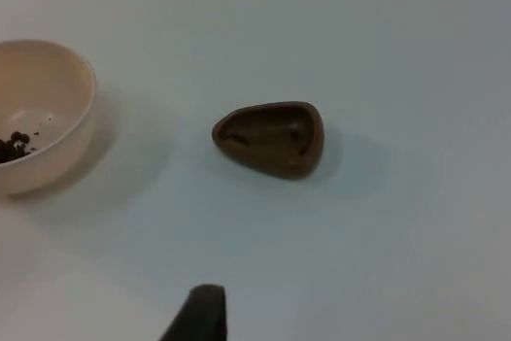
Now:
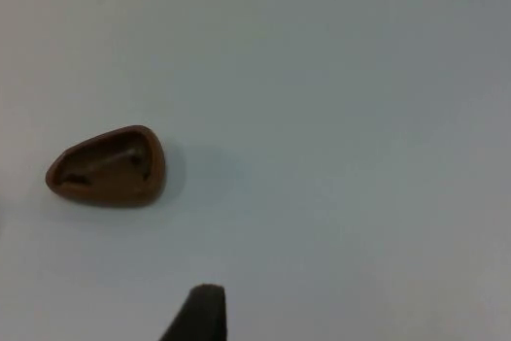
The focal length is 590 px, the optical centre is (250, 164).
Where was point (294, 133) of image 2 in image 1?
[460, 146]
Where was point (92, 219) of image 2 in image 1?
[245, 178]
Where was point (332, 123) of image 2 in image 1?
[503, 145]
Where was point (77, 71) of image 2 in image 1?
[260, 41]
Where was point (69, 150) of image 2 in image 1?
[239, 110]
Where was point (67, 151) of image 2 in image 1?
[237, 111]
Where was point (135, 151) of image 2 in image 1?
[298, 126]
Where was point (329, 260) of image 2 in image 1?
[468, 280]
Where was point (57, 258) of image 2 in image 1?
[207, 206]
